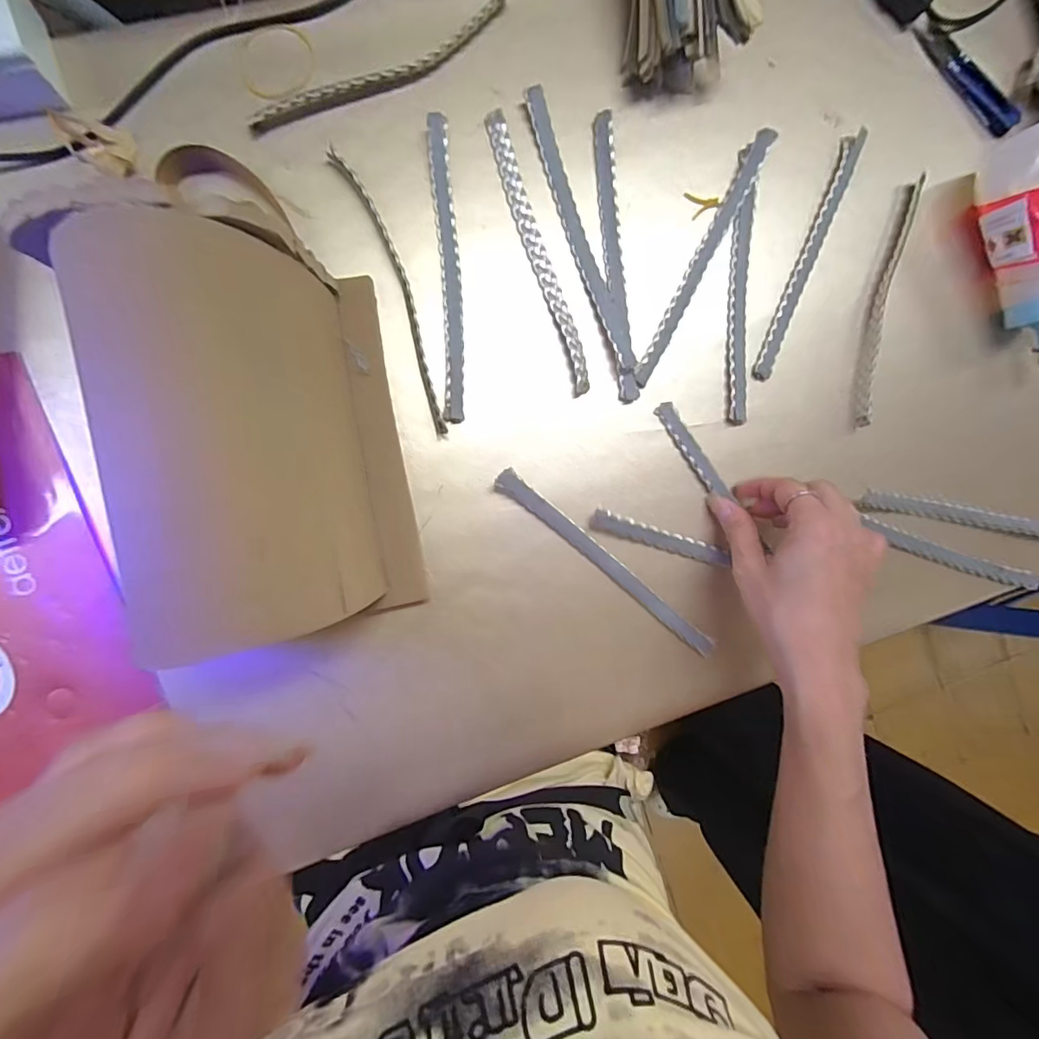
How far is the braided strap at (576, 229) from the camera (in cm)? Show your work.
Edge pixels: (528, 89), (626, 371)
Physical size: about 19.9 cm
Size in the image = sqrt((626 - 528)^2 + (371 - 89)^2) = 299 px
Focal length: about 500 px
Distance = focal length * physical size / size in the image = 500 * 19.9 / 299 = 33.3 cm
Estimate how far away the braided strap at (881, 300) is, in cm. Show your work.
Edge pixels: (910, 183), (853, 428)
Physical size: about 18.3 cm
Size in the image = sqrt((910 - 853)^2 + (428 - 183)^2) = 252 px
Distance = focal length * physical size / size in the image = 500 * 18.3 / 252 = 36.3 cm
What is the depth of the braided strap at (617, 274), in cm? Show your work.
Edge pixels: (600, 112), (628, 402)
Physical size: about 19.7 cm
Size in the image = sqrt((628 - 600)^2 + (402 - 112)^2) = 291 px
Distance = focal length * physical size / size in the image = 500 * 19.7 / 291 = 33.8 cm
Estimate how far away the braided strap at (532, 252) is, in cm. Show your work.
Edge pixels: (489, 113), (585, 393)
Physical size: about 19.7 cm
Size in the image = sqrt((585 - 489)^2 + (393 - 113)^2) = 296 px
Distance = focal length * physical size / size in the image = 500 * 19.7 / 296 = 33.3 cm
